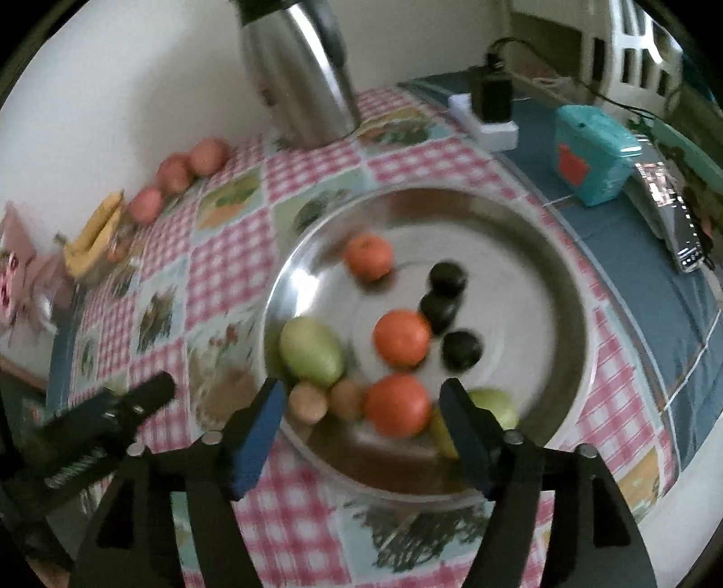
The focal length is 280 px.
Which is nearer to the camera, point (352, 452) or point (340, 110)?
point (352, 452)

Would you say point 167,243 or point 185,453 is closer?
point 185,453

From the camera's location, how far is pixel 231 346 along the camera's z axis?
228 millimetres

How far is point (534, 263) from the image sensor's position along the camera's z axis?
6.87 inches

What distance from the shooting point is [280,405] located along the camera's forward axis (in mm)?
103

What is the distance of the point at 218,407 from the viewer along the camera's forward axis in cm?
20.6

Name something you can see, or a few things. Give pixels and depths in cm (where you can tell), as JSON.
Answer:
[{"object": "white power strip", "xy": [497, 137], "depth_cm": 23.7}, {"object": "steel bowl", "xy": [561, 290], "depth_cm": 15.5}, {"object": "foil packet", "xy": [673, 222]}, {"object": "teal box", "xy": [592, 154]}, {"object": "green mango", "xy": [311, 351], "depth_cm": 17.0}]

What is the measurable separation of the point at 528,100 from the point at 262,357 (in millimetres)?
531

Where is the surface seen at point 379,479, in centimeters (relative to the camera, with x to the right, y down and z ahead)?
(1.1, 9.5, 13.6)

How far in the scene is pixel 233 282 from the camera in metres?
0.258

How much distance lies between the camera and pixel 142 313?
0.953ft

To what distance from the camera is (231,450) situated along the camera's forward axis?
0.066 m

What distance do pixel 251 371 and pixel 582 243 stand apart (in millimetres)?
309

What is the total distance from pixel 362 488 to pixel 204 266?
283 mm

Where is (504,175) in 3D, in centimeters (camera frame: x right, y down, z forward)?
(14.8, -13.9, 23.2)

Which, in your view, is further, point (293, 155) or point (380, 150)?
point (293, 155)

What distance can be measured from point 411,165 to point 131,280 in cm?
44.2

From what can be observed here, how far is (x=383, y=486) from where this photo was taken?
130mm
